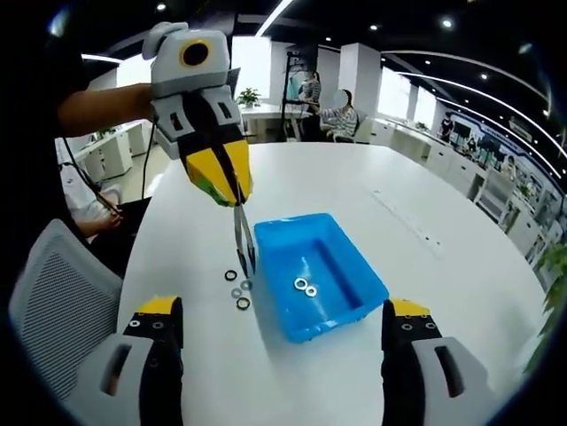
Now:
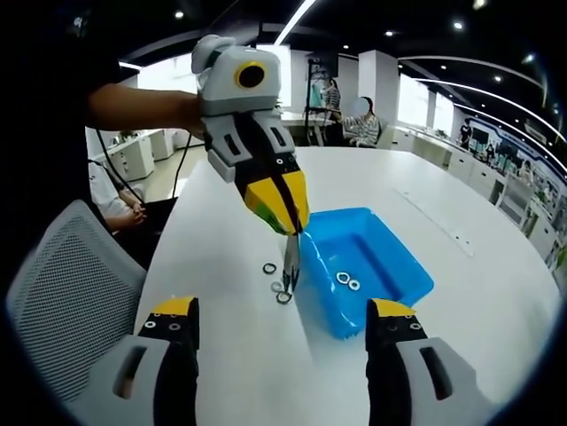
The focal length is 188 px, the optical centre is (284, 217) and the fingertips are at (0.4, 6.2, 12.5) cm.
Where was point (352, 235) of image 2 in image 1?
[314, 240]
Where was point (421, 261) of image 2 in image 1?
[377, 270]
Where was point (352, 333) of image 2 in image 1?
[306, 339]
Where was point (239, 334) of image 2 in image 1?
[204, 338]
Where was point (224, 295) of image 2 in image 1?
[191, 301]
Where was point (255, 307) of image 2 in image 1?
[218, 313]
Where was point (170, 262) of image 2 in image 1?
[143, 269]
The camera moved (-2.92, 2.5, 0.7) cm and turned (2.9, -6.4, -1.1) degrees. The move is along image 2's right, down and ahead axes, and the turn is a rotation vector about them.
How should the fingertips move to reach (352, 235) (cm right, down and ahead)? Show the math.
Same point in image 1: (314, 240)
Lens distortion: too large to triangulate
Estimated depth ≈ 29.2 cm
Right of the camera ≈ 11.1 cm
Down from the camera ≈ 2.9 cm
Offset = (right, down, depth) - fingertips = (11.1, 2.9, 29.2) - (0.4, 6.2, 12.5) = (10.7, -3.3, 16.7) cm
Would closing now pinch that exact spot? no
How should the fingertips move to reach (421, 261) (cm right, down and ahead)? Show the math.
Same point in image 1: (377, 270)
Lens distortion: too large to triangulate
Estimated depth ≈ 24.5 cm
Right of the camera ≈ 22.7 cm
Down from the camera ≈ 7.3 cm
Offset = (right, down, depth) - fingertips = (22.7, 7.3, 24.5) - (0.4, 6.2, 12.5) = (22.3, 1.1, 12.0) cm
Would closing now pinch that exact spot? no
